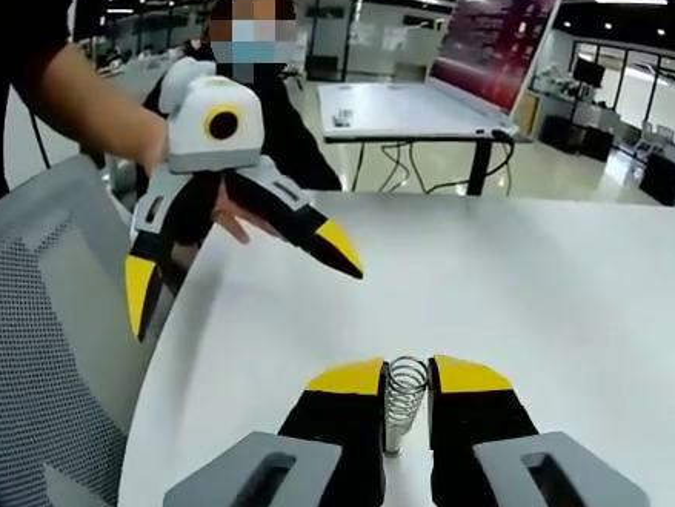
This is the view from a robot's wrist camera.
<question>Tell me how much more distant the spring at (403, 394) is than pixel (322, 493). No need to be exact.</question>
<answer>3 inches</answer>
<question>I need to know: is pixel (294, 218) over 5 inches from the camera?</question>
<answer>yep</answer>
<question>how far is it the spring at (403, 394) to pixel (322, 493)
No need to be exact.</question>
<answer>3 inches</answer>
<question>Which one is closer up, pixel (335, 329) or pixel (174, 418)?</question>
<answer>pixel (174, 418)</answer>
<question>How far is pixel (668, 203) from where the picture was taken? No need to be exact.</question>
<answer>98 inches</answer>
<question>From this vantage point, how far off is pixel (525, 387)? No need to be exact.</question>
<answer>9 inches</answer>
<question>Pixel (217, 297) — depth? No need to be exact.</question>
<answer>13 inches</answer>
